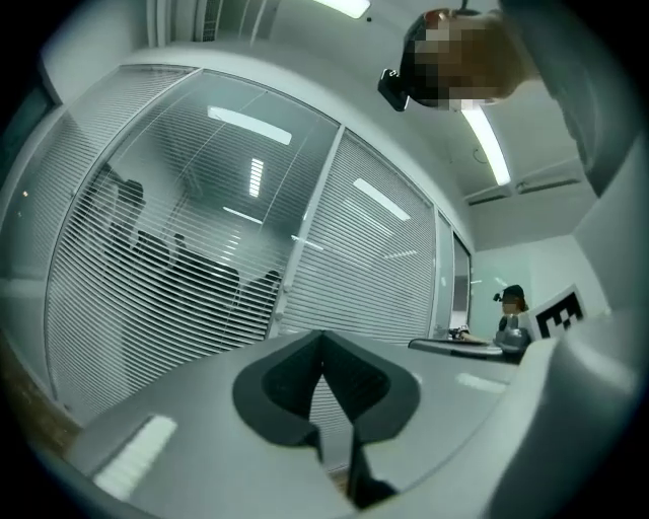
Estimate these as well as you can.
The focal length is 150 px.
Query: depth of the surface at column 270, row 246
Roughly is fine. Write numbers in words.
Result: fifty-seven centimetres
Query: Tell me the distance between the camera and the surface at column 445, row 251. Roughly is fine. Write numbers in words.
Result: one hundred nineteen centimetres
Query: Distance of the surface at column 389, row 226 from camera < 68 centimetres? Yes or no?
Result: no
Query: distance from the surface at column 445, row 251 to the surface at column 200, row 285? Roughly is fine. Write numbers in words.
Result: one hundred seventy-one centimetres
Query: What distance is the surface at column 436, row 280 from the camera at? Roughly is fine. Write numbers in words.
Result: one hundred one centimetres
